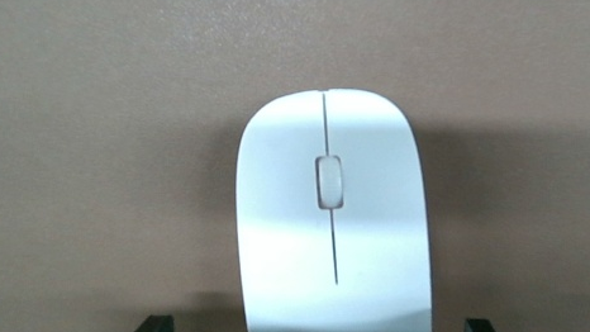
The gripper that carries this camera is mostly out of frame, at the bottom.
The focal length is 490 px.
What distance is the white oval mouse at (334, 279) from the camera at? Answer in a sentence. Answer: The white oval mouse at (334, 279) appears at a camera distance of 6.0 in.
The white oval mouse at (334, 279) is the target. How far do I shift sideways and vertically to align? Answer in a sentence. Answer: Lining up the fingers on the white oval mouse at (334, 279) means moving them 0.2 in to the right and 0.8 in up.
